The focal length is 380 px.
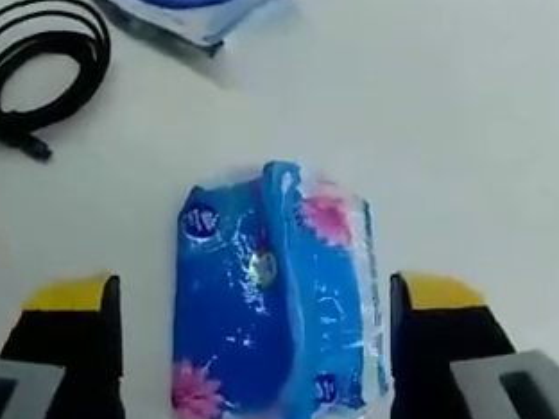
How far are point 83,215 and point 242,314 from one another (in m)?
0.11

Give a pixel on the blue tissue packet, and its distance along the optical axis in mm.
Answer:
(276, 301), 168 mm

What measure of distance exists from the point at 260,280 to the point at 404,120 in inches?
6.10

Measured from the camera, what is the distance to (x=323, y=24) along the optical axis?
10.92 inches

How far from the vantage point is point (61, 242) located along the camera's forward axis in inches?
7.44

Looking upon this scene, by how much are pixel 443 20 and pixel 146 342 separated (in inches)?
13.97

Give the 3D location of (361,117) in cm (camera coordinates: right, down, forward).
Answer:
(5.6, -6.1, 24.8)

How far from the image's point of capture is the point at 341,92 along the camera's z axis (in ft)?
0.83

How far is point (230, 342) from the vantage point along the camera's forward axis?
6.56 inches

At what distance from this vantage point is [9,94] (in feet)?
0.70

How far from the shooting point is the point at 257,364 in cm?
16.0

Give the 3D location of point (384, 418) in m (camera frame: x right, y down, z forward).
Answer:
(0.057, 0.117, 0.179)

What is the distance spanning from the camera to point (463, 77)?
0.28m

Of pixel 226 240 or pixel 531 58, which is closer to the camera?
pixel 226 240

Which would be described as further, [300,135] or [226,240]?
[300,135]

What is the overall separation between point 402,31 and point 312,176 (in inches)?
6.77

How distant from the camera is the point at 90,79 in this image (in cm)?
21.3

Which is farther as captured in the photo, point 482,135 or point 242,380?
point 482,135
